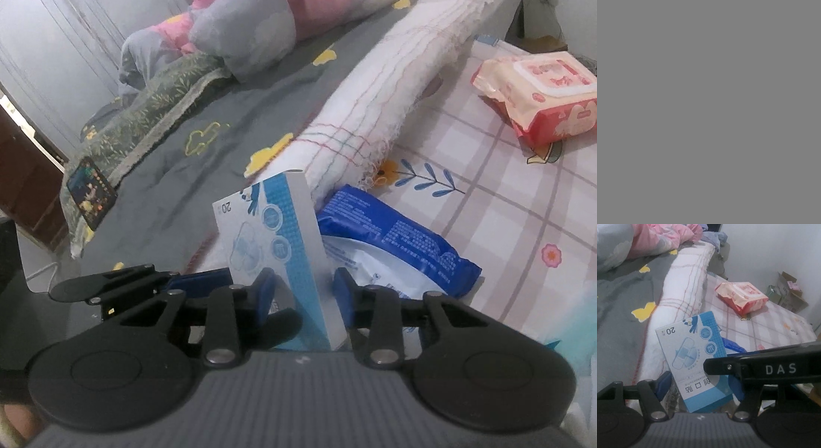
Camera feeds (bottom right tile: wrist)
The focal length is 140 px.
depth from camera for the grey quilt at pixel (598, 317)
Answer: 0.177 m
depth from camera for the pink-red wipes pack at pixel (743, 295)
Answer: 0.385 m
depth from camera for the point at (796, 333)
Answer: 0.453 m
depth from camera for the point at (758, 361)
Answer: 0.084 m
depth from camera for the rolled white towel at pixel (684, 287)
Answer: 0.290 m
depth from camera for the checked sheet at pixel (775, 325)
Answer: 0.435 m
